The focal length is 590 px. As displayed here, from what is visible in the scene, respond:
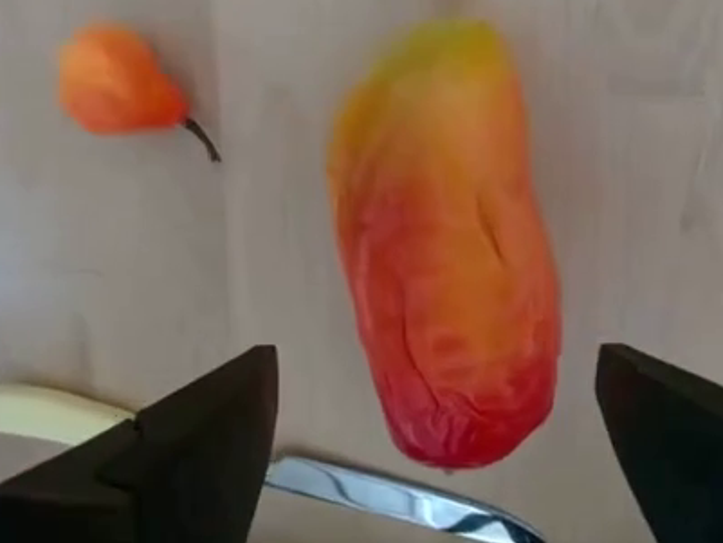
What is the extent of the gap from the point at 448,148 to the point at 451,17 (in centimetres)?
5.4

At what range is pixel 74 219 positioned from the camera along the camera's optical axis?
0.211 m

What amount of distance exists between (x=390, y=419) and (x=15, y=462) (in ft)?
0.641

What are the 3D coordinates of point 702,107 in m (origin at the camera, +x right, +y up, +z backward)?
(0.094, 0.045, -0.156)

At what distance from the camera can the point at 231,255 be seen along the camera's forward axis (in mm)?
202

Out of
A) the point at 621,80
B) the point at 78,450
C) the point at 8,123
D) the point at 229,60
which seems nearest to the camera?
the point at 78,450

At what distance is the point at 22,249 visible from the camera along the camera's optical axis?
22.0 cm

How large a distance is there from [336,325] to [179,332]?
61mm

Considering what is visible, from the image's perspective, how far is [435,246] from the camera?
133mm

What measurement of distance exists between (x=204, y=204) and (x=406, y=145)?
3.58 inches

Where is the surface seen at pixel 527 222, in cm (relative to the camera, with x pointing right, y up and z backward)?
(4.1, 1.2, -14.2)

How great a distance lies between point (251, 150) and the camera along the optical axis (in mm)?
188

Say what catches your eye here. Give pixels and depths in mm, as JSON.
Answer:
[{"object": "long red-orange-yellow fruit", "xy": [444, 237], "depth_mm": 132}]

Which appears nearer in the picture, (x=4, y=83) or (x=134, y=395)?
(x=4, y=83)

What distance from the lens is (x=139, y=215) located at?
0.672 feet

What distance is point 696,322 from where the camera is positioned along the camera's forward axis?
175mm

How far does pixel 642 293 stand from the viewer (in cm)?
17.6

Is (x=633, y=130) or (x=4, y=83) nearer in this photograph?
(x=633, y=130)
